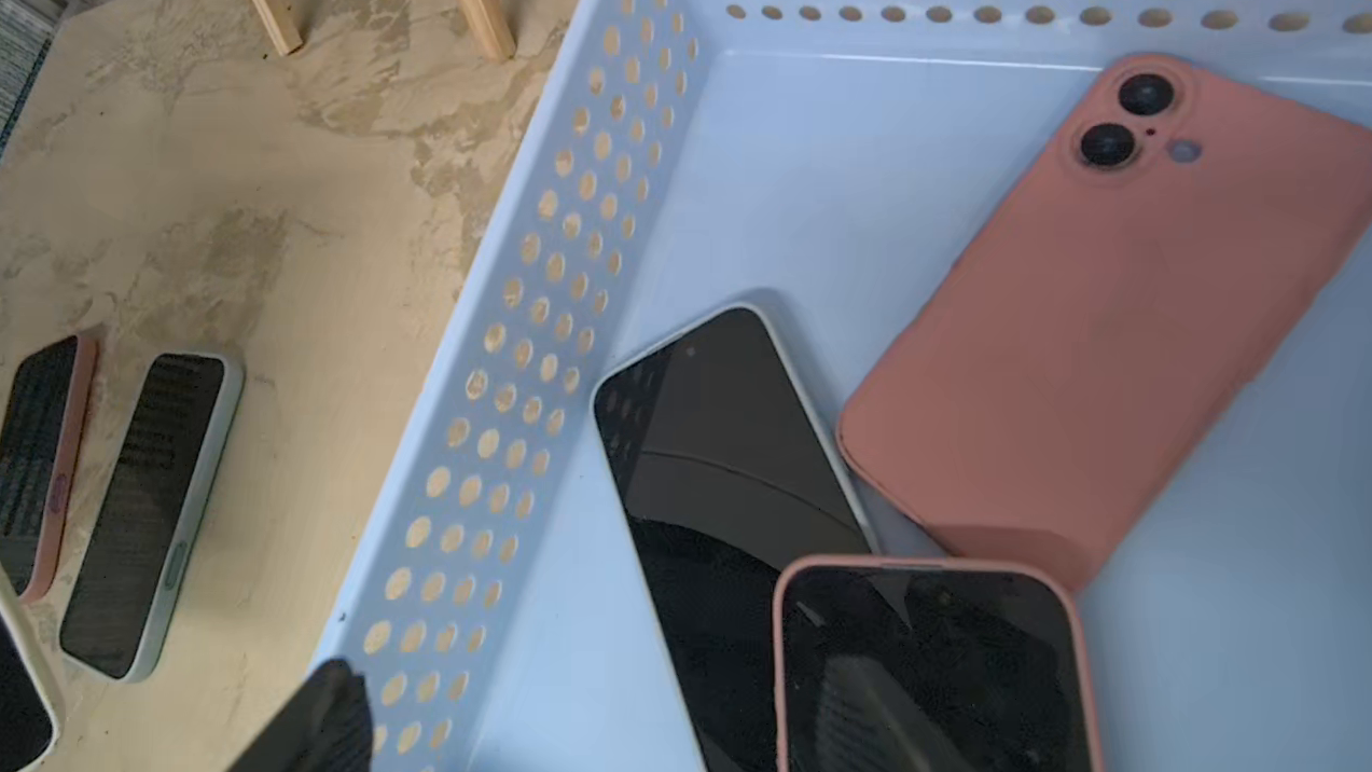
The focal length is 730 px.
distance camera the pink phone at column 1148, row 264 About 206mm.
